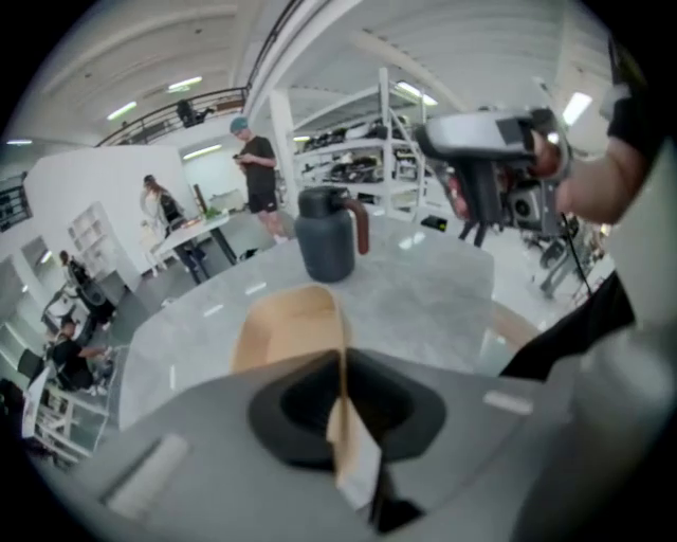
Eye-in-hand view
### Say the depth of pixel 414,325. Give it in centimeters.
28.0 cm

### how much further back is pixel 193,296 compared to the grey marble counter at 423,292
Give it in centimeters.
6.1 cm

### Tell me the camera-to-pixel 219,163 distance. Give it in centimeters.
373.1 cm

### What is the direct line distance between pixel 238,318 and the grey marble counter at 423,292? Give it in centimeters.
43.7 cm

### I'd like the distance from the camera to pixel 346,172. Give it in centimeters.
150.9 cm

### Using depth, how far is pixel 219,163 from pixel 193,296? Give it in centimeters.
587.9 cm

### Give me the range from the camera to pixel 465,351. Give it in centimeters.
21.9 cm

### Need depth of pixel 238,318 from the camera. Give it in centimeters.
33.0 cm

